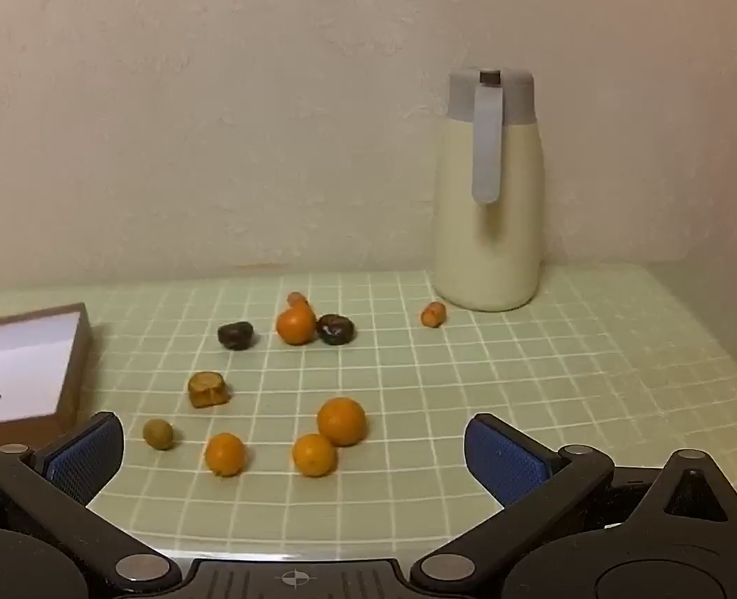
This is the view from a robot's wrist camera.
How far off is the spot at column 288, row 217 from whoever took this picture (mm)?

Roughly 664 mm

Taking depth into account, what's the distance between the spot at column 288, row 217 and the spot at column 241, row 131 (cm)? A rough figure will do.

Roughly 13 cm

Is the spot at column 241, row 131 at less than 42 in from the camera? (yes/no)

Yes

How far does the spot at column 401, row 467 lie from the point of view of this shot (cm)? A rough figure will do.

Roughly 39 cm

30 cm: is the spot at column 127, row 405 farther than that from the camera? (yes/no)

Yes

